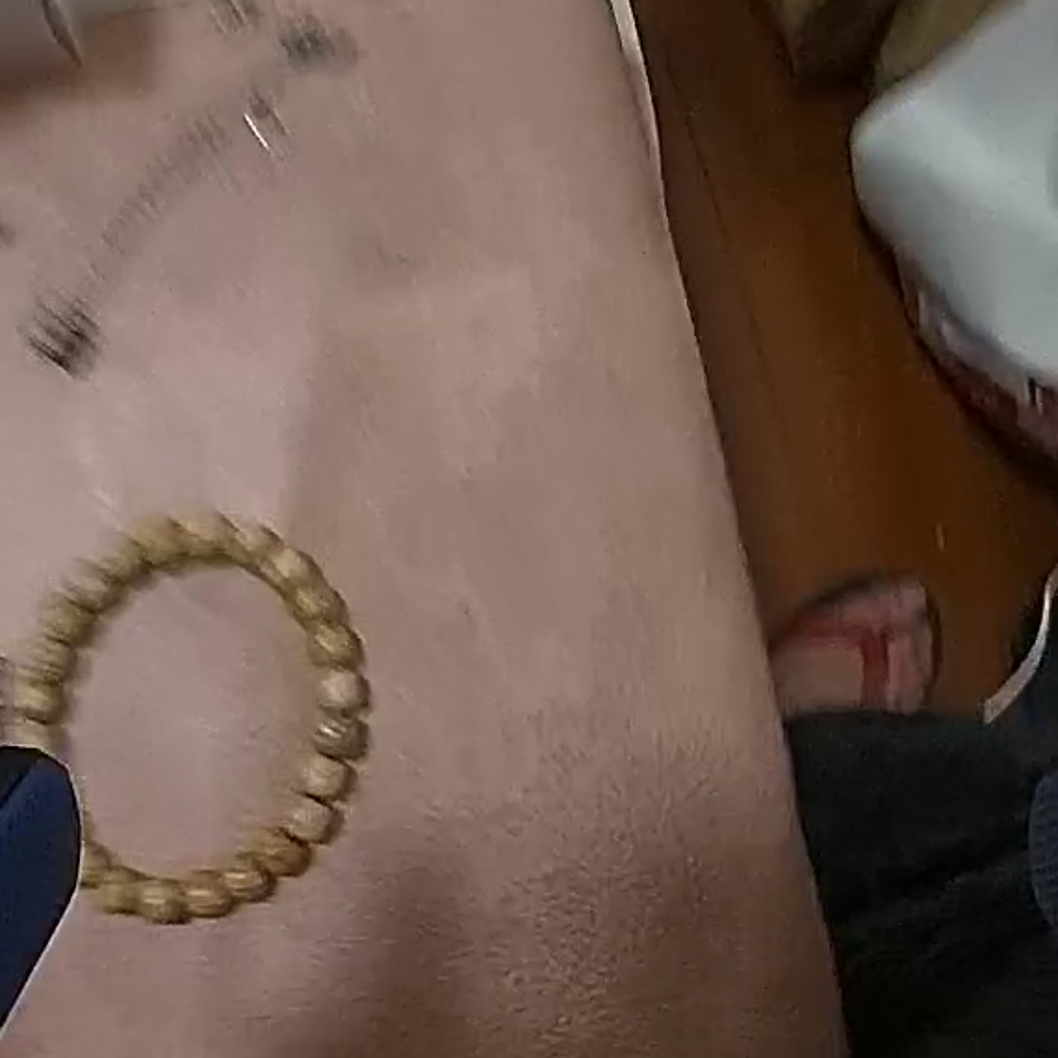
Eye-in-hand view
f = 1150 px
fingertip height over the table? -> roughly 9.4 centimetres
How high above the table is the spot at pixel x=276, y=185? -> roughly 0.0 centimetres
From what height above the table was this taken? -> roughly 22.7 centimetres
